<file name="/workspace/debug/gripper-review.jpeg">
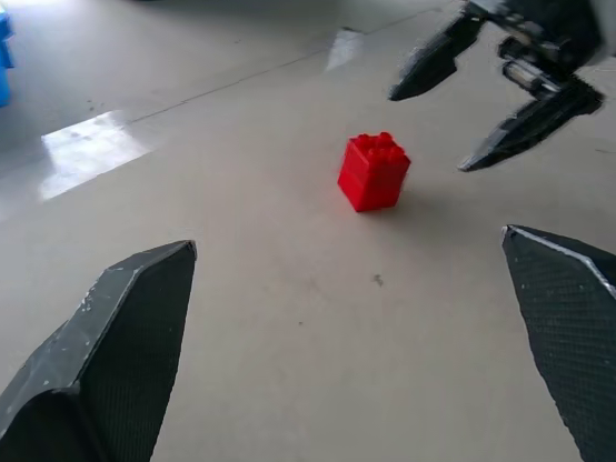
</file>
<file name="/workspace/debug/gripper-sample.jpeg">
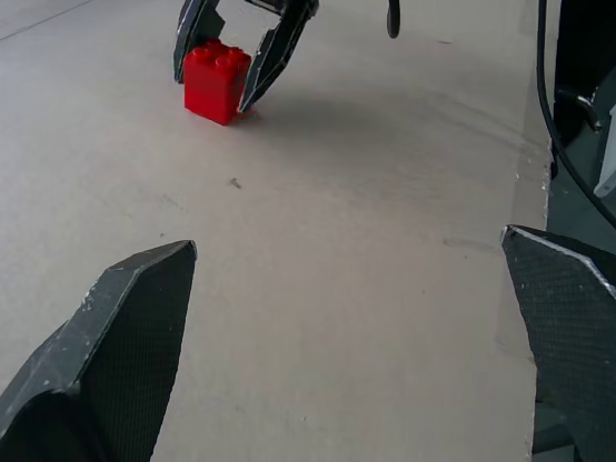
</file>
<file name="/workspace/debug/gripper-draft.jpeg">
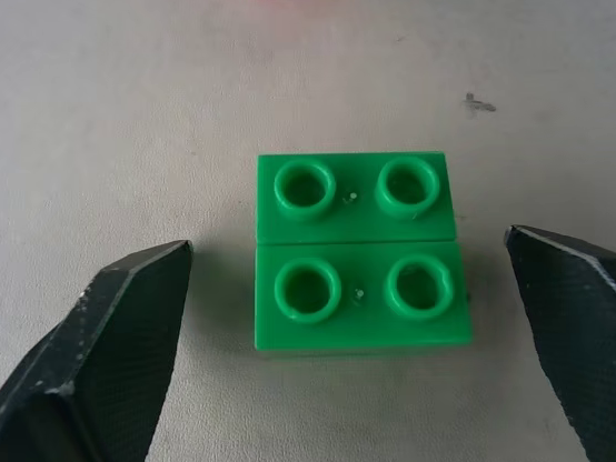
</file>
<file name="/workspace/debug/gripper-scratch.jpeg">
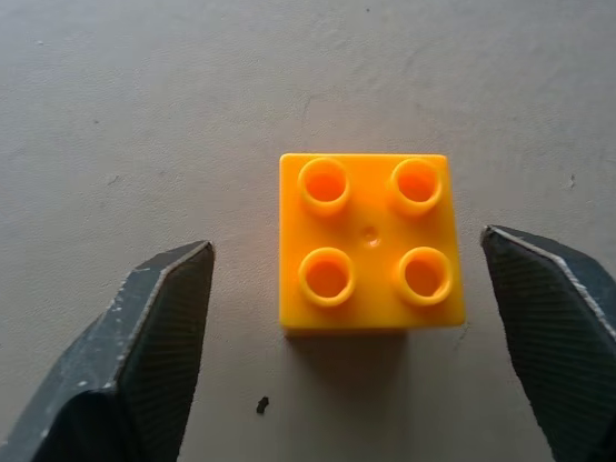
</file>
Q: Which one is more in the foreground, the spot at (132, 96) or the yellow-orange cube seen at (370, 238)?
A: yellow-orange cube seen at (370, 238)
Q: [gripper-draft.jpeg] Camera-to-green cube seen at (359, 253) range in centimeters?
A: 7.8
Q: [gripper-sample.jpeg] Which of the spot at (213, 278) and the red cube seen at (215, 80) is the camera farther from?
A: red cube seen at (215, 80)
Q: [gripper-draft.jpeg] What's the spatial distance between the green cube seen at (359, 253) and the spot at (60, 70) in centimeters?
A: 10.2
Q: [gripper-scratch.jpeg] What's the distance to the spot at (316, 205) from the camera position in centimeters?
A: 9.0
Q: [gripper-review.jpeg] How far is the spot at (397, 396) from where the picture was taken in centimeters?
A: 18.9
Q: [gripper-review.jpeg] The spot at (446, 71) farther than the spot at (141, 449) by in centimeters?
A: 23.4
